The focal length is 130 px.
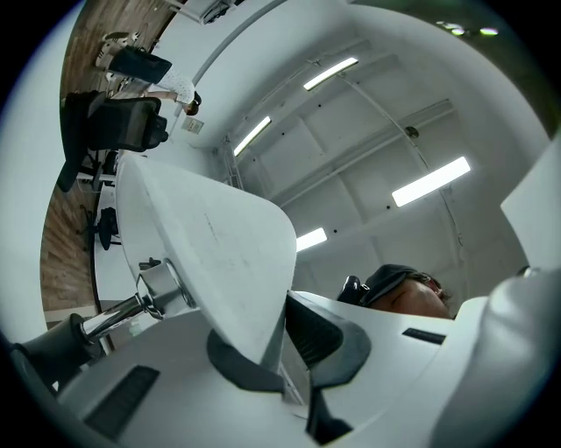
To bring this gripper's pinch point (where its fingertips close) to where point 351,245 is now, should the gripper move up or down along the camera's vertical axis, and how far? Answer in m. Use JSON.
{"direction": "down", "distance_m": 0.318}

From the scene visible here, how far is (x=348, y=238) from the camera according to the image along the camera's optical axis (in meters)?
2.328

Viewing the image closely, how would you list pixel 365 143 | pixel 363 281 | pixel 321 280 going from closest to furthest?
pixel 365 143 → pixel 363 281 → pixel 321 280

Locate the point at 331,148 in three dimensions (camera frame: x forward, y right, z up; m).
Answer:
(2.258, 0.959, 1.498)

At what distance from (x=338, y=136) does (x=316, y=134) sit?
47.2 centimetres

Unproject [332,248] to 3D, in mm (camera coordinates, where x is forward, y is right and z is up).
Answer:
(2504, 1000, -461)

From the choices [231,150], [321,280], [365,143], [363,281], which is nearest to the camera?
[365,143]

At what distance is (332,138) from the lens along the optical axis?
226.5 cm

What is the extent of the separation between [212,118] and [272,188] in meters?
2.674

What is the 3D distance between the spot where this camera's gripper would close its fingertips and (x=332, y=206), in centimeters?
255.4

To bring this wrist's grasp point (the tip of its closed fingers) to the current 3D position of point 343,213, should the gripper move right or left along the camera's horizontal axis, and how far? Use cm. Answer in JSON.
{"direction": "right", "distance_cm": 113.4}

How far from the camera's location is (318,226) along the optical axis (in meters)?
2.617

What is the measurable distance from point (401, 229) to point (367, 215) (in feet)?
2.083

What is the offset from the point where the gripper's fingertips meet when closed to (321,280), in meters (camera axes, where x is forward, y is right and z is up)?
(2.540, 0.829, -1.119)

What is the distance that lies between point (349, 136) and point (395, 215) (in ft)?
5.538

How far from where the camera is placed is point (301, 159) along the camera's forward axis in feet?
8.656

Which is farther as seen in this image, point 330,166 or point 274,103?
point 274,103

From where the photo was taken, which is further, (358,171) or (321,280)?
(321,280)

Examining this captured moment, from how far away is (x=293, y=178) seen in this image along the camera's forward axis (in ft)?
8.852

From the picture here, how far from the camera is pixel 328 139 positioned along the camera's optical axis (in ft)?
7.588

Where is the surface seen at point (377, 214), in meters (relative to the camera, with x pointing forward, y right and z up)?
(2.015, 1.657, 0.190)

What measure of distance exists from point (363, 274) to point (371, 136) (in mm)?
2531

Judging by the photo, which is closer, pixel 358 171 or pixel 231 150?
pixel 358 171

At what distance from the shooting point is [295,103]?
2.346 metres

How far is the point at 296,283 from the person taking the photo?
9.623 feet

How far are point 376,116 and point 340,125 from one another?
28.57 inches

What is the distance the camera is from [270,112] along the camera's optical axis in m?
2.783
